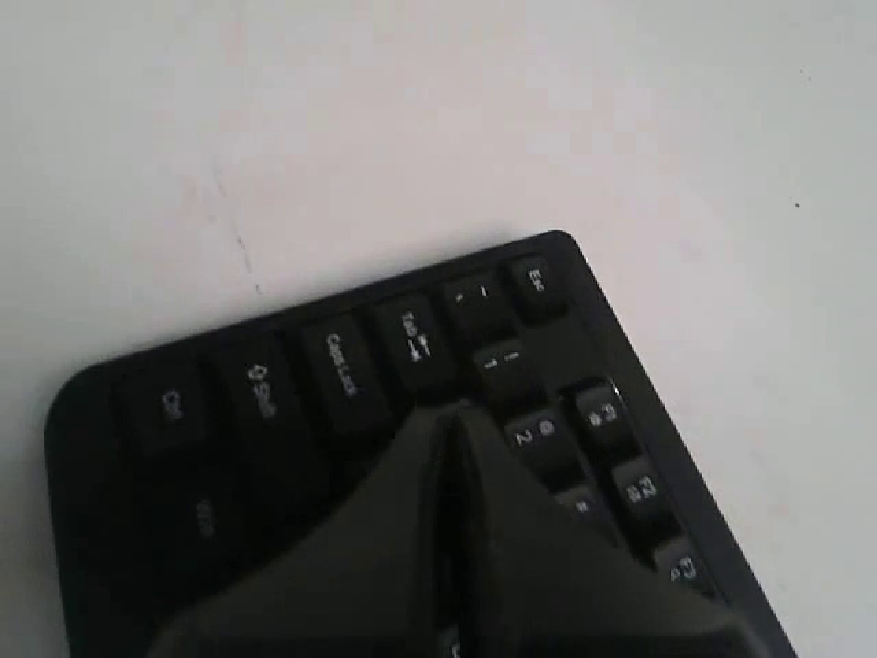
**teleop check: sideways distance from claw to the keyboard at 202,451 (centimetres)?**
5.1 centimetres to the left, more or less.

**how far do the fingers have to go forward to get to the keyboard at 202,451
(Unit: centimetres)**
Approximately 2.4 centimetres.

